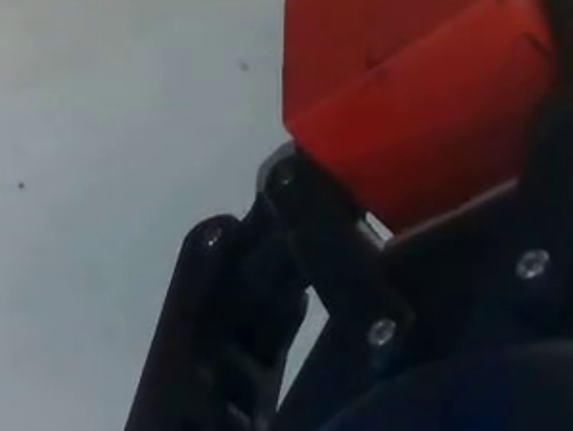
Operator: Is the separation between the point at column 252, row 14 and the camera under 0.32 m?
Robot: nope
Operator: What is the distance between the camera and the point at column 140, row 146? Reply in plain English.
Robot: Seen from the camera, the point at column 140, row 146 lies at a depth of 0.460 m.
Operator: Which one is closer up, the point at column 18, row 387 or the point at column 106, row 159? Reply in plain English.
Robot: When the point at column 18, row 387 and the point at column 106, row 159 are compared by distance to the camera, the closer is the point at column 106, row 159.
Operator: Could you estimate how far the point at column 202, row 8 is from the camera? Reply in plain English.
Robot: The point at column 202, row 8 is at a depth of 0.417 m.
